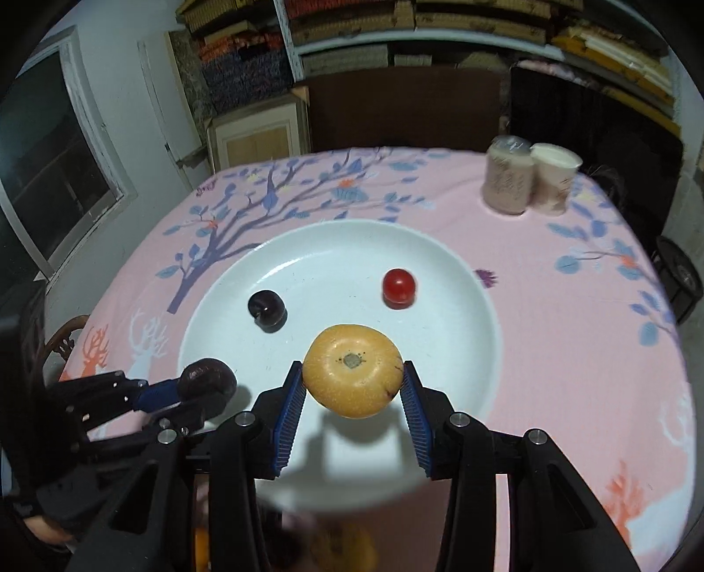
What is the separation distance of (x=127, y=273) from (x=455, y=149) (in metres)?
1.201

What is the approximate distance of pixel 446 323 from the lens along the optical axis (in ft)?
0.683

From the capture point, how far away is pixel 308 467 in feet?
0.513

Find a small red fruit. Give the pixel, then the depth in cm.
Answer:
(398, 287), 21.6 cm

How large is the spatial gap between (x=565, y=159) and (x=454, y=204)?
175 millimetres

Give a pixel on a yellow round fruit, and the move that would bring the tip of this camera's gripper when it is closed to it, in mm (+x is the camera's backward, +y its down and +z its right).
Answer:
[352,376], offset (28, -7, -2)

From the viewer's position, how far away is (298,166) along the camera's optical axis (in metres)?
0.465

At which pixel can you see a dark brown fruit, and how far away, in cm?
(207, 377), 14.8 cm

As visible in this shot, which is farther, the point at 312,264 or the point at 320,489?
the point at 312,264

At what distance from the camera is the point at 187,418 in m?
0.126

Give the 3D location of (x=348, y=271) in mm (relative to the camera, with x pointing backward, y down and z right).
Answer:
(-263, -28, -6)

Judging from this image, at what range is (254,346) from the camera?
0.226 m

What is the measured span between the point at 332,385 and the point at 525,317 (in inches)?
7.64

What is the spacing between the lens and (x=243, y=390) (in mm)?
200

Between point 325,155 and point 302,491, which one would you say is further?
point 325,155

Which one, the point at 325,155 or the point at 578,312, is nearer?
the point at 578,312

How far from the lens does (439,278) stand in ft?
0.742

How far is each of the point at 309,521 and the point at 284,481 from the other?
3.6 cm

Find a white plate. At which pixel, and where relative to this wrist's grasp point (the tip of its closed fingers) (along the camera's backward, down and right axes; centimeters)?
[449,273], offset (-9.0, -5.9, 8.0)

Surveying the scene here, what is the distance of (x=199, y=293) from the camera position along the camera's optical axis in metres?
0.291

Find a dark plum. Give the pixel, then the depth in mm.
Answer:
(266, 309), 220 mm

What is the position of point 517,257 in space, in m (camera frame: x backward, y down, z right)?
(-0.254, -0.047, 0.178)
